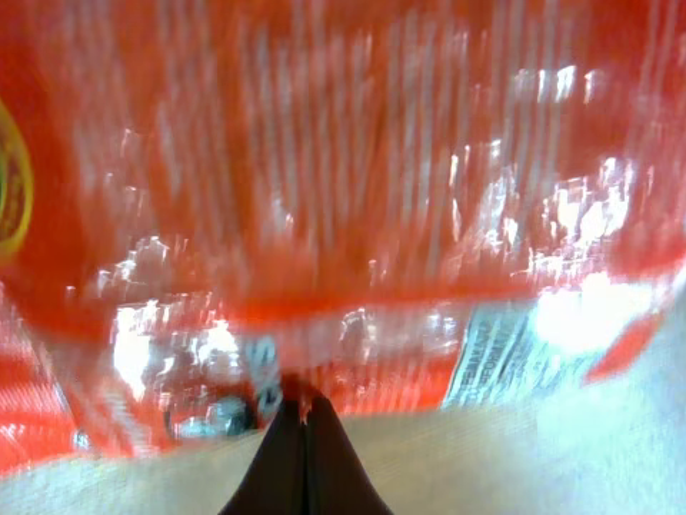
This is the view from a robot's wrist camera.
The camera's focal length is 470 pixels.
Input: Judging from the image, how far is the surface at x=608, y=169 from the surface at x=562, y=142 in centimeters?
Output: ~1.6 cm
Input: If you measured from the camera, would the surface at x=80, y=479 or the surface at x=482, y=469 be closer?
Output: the surface at x=80, y=479
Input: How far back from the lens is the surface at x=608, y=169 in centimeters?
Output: ~11.7 cm
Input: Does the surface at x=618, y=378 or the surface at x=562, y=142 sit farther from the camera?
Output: the surface at x=618, y=378
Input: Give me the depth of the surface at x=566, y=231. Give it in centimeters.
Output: ~11.8 cm
